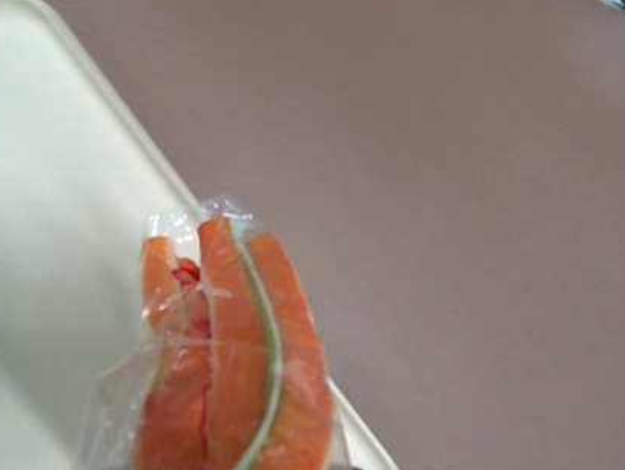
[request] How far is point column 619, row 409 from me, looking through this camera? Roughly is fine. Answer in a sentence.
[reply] Point column 619, row 409 lies at roughly 0.40 metres from the camera.
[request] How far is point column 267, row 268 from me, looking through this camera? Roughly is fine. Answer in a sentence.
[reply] Point column 267, row 268 lies at roughly 0.15 metres from the camera.
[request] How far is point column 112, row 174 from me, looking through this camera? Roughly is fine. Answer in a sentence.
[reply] Point column 112, row 174 lies at roughly 0.32 metres from the camera.
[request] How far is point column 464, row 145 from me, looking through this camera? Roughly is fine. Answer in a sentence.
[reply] Point column 464, row 145 lies at roughly 0.38 metres from the camera.
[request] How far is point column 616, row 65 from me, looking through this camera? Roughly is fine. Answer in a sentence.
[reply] Point column 616, row 65 lies at roughly 0.41 metres from the camera.
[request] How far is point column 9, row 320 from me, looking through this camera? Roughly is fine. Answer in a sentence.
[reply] Point column 9, row 320 lies at roughly 0.30 metres from the camera.
